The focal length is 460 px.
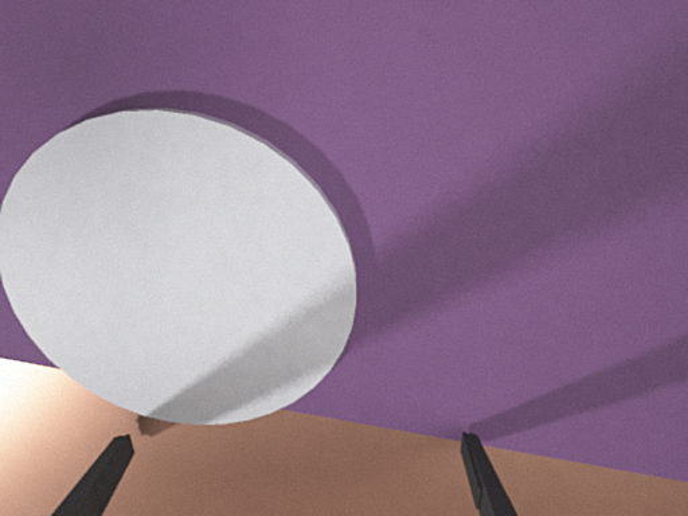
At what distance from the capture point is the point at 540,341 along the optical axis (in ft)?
0.428

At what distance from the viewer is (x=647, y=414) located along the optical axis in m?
0.141

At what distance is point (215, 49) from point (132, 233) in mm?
48

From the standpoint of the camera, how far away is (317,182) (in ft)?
0.364

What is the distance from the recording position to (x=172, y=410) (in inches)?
5.43

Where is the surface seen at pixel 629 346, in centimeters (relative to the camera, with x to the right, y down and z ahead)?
(8.1, 2.5, 13.1)

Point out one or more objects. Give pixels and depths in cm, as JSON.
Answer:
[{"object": "coaster", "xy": [178, 266], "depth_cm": 11.7}]

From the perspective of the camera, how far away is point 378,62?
0.099 m

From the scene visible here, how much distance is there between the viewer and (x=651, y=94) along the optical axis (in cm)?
10.1

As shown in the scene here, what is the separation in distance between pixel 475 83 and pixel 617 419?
112 mm

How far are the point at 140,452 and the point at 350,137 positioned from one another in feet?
0.411

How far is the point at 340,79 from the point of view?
10.1 centimetres

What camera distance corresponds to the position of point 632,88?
0.101 m

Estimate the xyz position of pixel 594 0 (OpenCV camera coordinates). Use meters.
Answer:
(0.051, -0.052, 0.094)
